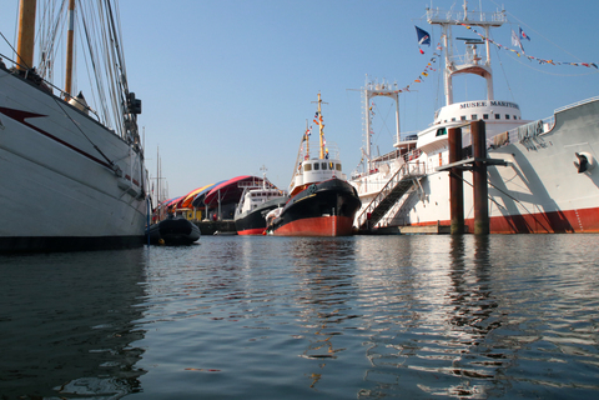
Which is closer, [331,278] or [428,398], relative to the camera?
[428,398]

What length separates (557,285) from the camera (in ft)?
27.4

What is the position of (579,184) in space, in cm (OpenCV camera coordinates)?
(1542, -91, 2977)

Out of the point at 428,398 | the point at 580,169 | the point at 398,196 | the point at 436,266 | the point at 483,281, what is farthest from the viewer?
the point at 398,196

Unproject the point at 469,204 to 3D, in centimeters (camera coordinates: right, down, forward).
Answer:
(1149, 26, 3609)

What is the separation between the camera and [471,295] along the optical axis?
753 cm

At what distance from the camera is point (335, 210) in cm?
3884

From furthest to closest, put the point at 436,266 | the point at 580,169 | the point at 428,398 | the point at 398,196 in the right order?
the point at 398,196 → the point at 580,169 → the point at 436,266 → the point at 428,398

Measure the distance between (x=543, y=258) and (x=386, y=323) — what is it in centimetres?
933

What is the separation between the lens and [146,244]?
98.8 ft

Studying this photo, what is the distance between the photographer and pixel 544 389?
11.4ft

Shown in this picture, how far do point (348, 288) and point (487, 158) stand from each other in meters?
26.3

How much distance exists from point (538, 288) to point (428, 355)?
4584 mm

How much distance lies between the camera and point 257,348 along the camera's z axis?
467cm

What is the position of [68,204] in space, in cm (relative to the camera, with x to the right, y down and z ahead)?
(-754, 15, 1638)

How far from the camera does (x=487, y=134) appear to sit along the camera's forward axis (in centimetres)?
3971

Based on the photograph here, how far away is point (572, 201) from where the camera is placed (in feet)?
99.6

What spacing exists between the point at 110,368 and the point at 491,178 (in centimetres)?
3367

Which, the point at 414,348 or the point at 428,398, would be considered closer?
the point at 428,398

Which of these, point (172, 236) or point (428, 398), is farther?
point (172, 236)

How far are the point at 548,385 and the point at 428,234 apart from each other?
3539cm

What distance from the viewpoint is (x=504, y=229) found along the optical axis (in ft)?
111

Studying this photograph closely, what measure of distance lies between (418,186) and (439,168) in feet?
23.2
